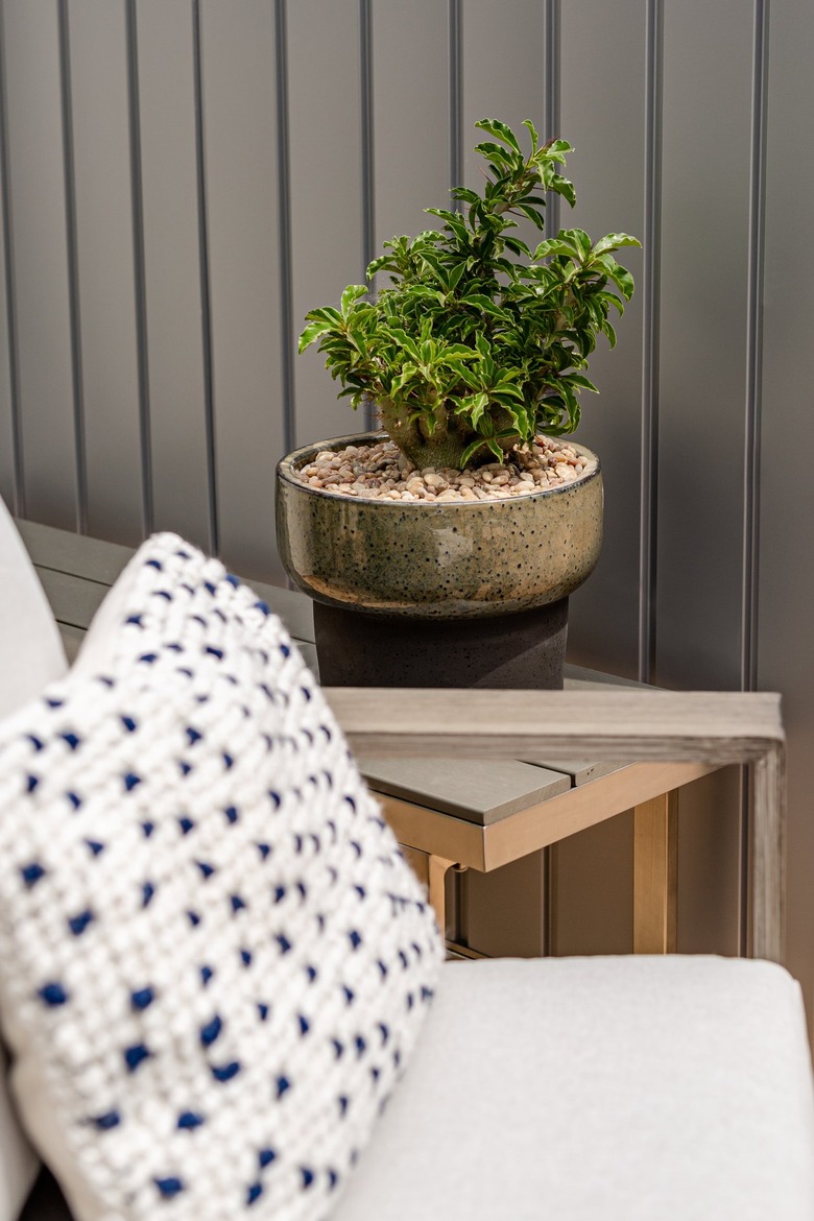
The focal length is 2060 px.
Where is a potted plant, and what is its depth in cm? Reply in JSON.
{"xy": [458, 440], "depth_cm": 192.5}
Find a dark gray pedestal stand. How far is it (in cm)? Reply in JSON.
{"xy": [444, 650], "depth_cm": 188.7}
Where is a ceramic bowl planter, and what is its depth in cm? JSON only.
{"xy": [438, 577], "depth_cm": 184.0}
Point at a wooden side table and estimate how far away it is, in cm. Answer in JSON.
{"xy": [447, 790], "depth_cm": 188.3}
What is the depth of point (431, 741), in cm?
157.3
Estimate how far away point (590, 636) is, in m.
2.223
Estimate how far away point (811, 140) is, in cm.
193.7
